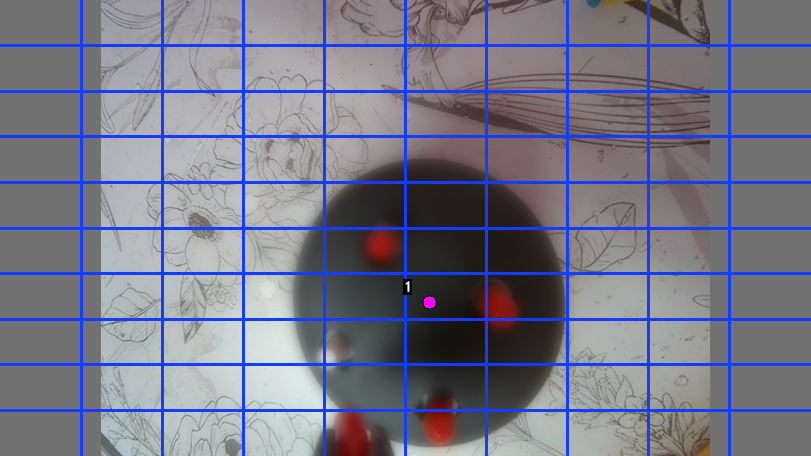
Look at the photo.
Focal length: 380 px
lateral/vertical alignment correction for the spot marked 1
2.5 cm to the right and 1.5 cm up, roughly.
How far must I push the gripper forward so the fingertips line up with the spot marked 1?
3.8 cm more.
